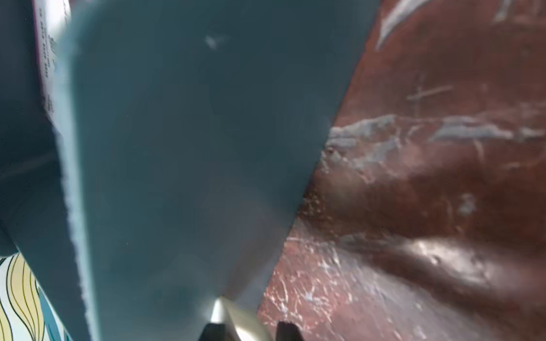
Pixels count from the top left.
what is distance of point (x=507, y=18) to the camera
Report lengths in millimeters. 63
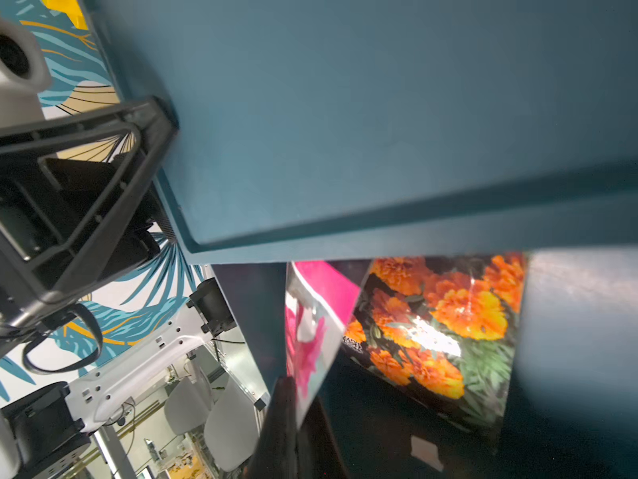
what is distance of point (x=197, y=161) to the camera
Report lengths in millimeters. 91
